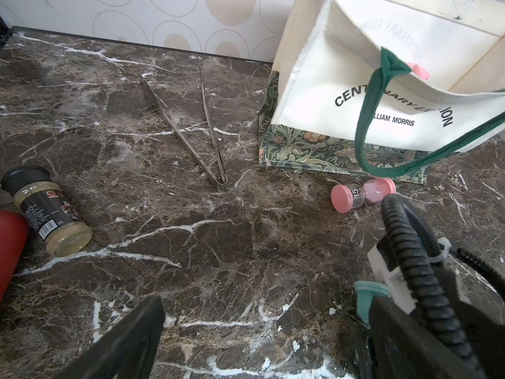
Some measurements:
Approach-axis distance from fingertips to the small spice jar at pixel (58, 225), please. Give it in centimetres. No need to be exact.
around 13 centimeters

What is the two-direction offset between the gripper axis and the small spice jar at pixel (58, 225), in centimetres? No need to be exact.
22 centimeters left and 5 centimeters down

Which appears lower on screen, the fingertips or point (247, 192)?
the fingertips

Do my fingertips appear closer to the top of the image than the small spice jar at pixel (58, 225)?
no

